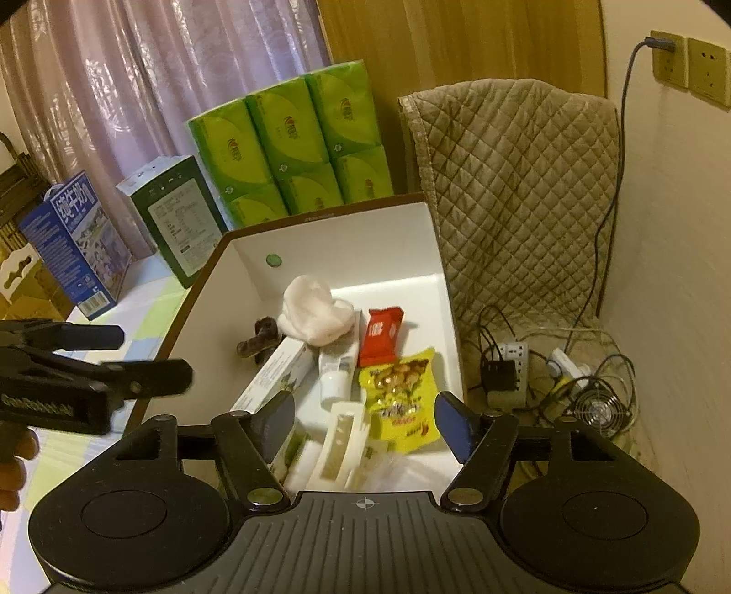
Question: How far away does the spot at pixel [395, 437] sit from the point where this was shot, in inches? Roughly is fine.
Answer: 11

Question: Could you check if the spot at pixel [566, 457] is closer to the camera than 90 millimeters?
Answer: yes

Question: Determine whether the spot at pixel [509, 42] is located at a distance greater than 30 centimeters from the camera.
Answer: yes

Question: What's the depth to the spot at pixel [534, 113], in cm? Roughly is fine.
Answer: 45

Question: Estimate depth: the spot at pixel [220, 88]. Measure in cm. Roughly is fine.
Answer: 111

